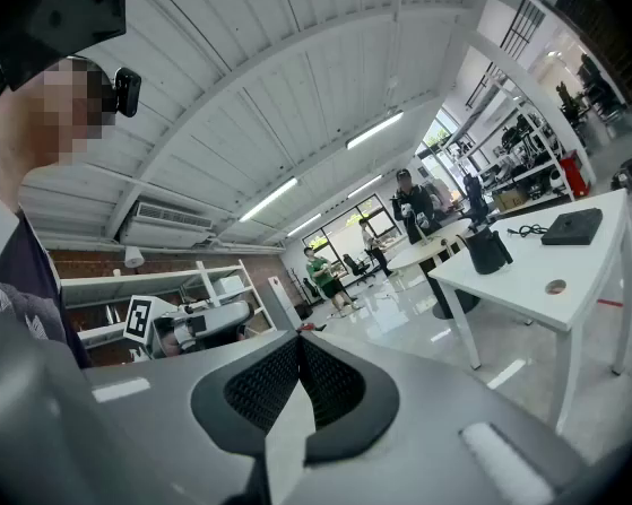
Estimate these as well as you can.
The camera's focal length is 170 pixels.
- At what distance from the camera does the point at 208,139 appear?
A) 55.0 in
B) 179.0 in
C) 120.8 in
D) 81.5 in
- A
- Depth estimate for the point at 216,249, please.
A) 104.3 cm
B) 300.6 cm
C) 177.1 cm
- B
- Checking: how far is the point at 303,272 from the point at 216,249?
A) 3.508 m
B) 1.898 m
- A
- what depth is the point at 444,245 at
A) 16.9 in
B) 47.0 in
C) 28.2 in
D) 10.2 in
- B
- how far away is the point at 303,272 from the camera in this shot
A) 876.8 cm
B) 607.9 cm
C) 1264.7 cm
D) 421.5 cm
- B
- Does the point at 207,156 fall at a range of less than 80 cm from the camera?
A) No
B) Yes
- A
